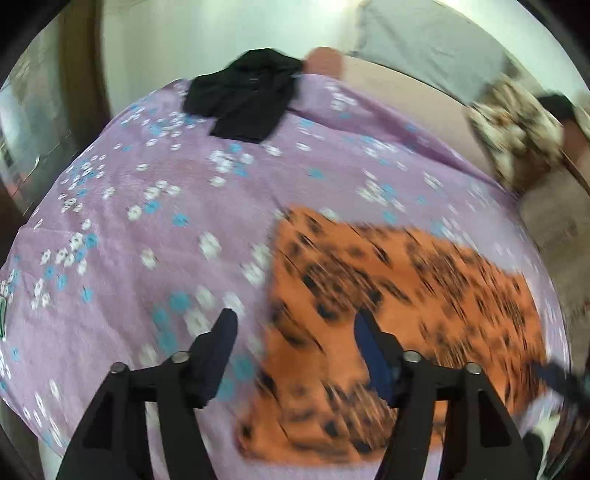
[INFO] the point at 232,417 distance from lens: 13.7 cm
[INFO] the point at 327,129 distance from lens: 43.6 cm
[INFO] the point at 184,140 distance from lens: 34.9 cm
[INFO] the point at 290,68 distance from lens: 43.2 cm
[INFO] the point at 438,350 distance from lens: 17.2 cm
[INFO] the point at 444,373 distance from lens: 6.3 cm
